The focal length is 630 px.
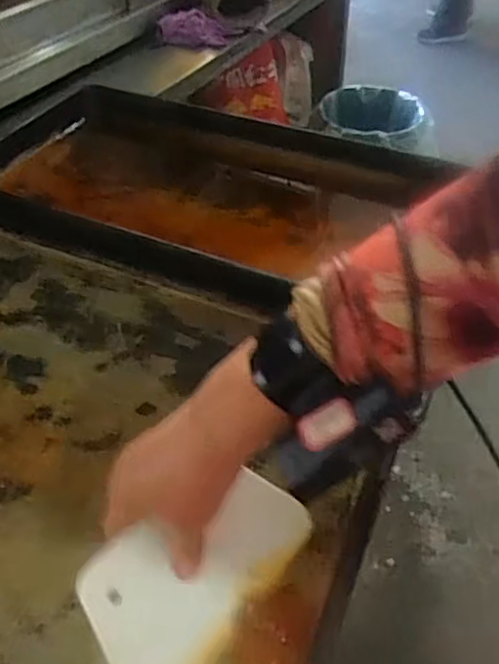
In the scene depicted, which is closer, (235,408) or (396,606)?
(235,408)

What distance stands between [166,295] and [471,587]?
0.914 metres

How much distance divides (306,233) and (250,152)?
0.626ft

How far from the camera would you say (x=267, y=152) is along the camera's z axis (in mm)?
834

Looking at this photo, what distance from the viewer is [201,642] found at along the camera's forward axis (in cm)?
41.1

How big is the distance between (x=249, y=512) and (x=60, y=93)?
828mm

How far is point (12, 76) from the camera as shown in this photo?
38.74 inches

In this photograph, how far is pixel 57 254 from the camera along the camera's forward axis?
0.619m

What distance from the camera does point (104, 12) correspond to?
1119 mm

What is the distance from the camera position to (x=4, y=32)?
975mm

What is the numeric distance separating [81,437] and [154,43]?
3.086 ft

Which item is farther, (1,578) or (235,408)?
(1,578)

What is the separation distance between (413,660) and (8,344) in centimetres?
91.3

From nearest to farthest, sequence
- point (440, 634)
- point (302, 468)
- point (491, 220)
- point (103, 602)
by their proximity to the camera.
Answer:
1. point (491, 220)
2. point (302, 468)
3. point (103, 602)
4. point (440, 634)

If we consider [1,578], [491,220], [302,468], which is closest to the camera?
[491,220]

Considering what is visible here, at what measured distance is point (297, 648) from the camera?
41.1cm

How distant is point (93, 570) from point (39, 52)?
921mm

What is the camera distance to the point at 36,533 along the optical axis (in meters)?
0.472

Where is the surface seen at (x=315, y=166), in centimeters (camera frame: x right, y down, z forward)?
(8.7, -21.9, 80.8)

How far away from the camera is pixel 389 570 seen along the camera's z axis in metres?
1.198

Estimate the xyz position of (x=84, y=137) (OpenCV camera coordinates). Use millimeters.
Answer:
(-243, -287, 916)

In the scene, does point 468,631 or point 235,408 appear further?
point 468,631

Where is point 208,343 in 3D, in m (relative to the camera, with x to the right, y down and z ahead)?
(-0.035, 0.009, 0.552)
